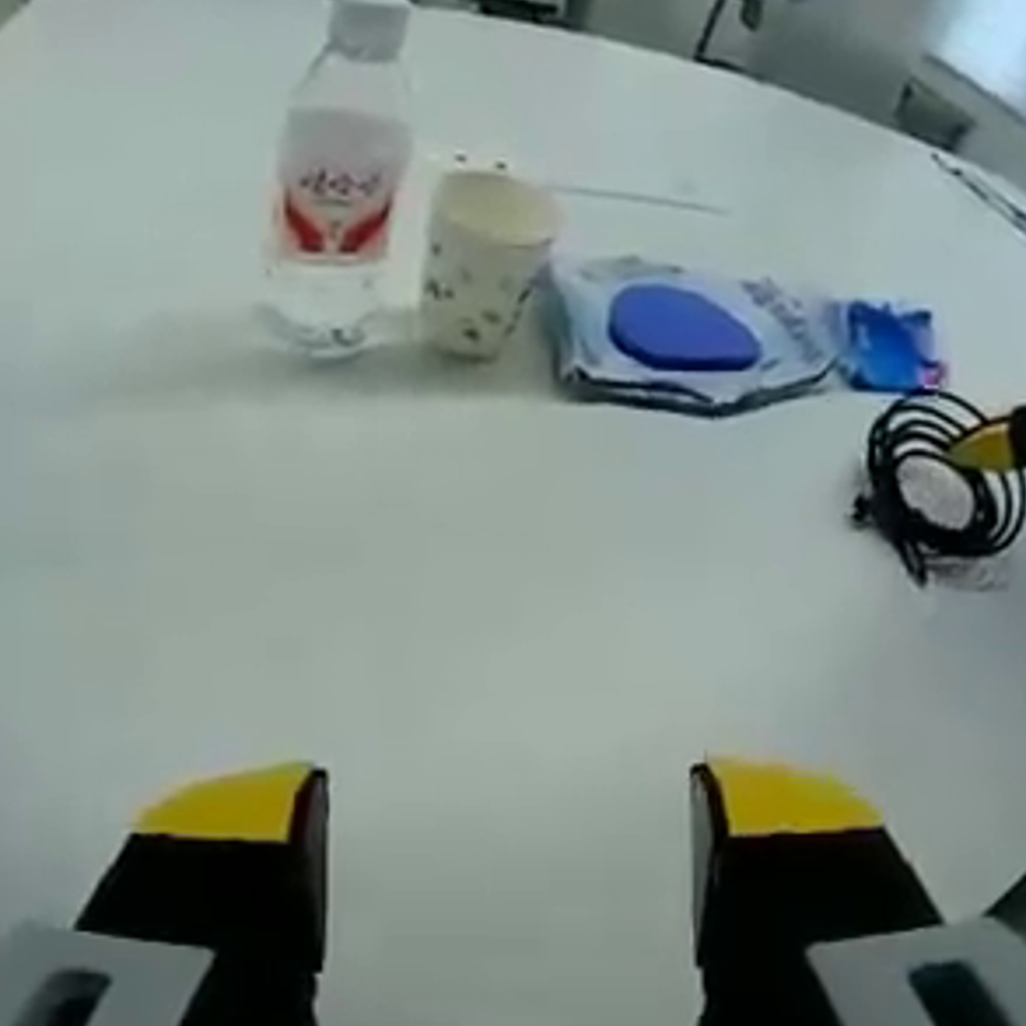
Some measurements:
Where would the blue disc land, top or bottom, once the image is given a quarter-turn counterclockwise?
top
If a flashlight at the blue disc were aimed straight at the cup, which way across the photo would its beam point, right or left?
left
